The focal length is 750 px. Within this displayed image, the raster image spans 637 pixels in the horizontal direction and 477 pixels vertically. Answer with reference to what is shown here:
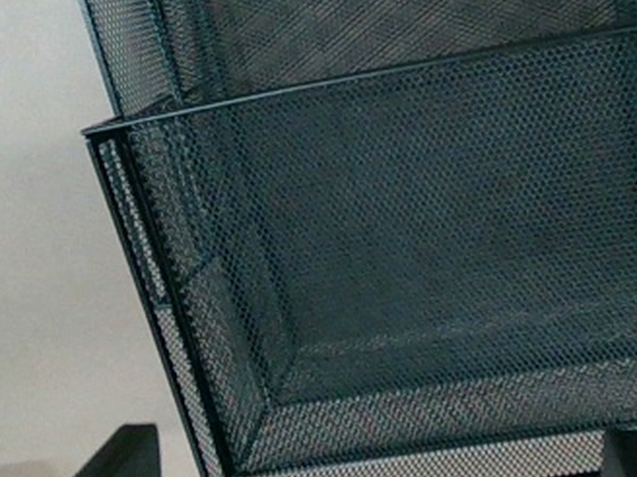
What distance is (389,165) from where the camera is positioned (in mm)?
455

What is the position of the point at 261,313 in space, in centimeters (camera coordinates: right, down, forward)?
(-3.3, 4.4, 46.9)

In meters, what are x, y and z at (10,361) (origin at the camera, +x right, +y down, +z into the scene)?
(-0.209, 0.083, 0.565)

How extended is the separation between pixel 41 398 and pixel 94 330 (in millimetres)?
70

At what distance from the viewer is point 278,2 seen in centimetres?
43.7

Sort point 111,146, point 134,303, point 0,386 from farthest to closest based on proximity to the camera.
point 0,386, point 134,303, point 111,146

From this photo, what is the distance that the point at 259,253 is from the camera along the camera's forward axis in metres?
0.478

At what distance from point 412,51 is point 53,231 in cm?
26.4

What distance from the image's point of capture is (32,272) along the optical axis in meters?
0.536

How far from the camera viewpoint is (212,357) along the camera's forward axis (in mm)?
399

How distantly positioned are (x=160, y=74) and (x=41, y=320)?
0.234m

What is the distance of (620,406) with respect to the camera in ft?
1.247

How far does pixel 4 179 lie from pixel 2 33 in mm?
93

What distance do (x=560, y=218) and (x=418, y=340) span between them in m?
0.121

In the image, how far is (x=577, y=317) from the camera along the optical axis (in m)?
0.450

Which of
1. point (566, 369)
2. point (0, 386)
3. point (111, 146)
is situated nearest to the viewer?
point (111, 146)

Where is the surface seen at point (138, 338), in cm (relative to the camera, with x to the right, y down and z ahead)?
(-11.8, 6.6, 53.9)

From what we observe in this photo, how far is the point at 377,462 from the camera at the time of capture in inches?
15.13

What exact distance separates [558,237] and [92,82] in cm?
30.1

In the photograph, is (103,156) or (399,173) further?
(399,173)

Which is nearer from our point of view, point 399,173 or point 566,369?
point 566,369

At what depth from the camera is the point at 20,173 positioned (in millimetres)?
512

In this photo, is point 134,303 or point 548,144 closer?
point 548,144
